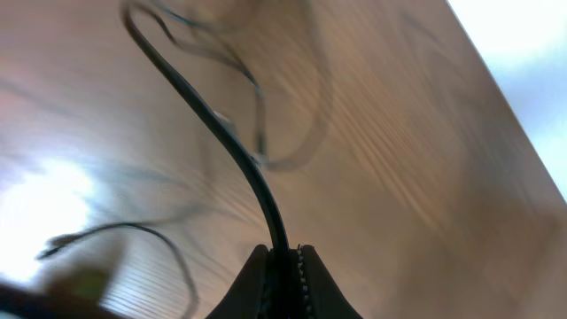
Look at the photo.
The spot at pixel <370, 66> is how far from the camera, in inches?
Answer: 19.0in
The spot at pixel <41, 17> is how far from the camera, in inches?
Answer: 11.5in
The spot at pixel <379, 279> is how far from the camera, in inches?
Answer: 22.4in
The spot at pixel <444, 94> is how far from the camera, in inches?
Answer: 22.5in
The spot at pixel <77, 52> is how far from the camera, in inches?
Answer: 12.2in
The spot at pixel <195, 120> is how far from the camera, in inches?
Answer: 14.7in
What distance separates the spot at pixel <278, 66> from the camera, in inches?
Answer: 16.2in
